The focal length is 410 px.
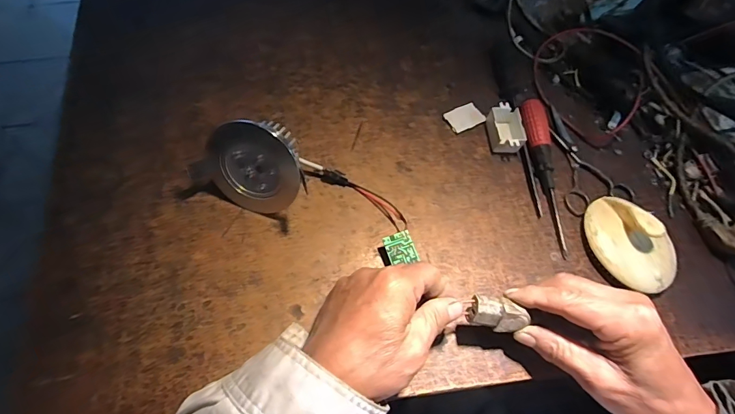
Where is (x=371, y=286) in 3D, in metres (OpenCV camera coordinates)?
(0.002, 0.054, 0.275)

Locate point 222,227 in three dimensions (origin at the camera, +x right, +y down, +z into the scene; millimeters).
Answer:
(-126, 18, 351)

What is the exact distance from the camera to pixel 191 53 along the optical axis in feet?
1.422

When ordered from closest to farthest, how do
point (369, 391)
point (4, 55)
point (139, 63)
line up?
point (369, 391) → point (139, 63) → point (4, 55)

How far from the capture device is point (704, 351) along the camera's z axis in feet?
1.183

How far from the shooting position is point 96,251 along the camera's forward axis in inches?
12.72

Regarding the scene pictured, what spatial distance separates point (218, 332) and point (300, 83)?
26.5cm

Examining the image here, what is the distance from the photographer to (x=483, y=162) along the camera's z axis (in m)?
0.421

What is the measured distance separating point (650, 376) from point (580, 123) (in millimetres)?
278

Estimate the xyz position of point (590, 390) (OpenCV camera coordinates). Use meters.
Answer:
(0.157, 0.131, 0.295)

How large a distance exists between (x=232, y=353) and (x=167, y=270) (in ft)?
0.288

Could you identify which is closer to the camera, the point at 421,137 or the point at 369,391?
the point at 369,391

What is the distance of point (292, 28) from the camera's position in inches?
18.66

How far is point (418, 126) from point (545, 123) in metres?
0.125

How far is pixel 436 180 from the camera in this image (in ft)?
1.324

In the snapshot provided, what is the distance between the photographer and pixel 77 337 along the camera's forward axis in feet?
0.969

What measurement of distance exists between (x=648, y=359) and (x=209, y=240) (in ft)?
1.095

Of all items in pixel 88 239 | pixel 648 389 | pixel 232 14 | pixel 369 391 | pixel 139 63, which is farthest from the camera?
pixel 232 14

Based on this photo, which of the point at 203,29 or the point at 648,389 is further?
the point at 203,29

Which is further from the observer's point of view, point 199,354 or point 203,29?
point 203,29

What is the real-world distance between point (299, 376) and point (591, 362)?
8.10 inches

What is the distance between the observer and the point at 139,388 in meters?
0.286

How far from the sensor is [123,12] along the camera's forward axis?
450mm
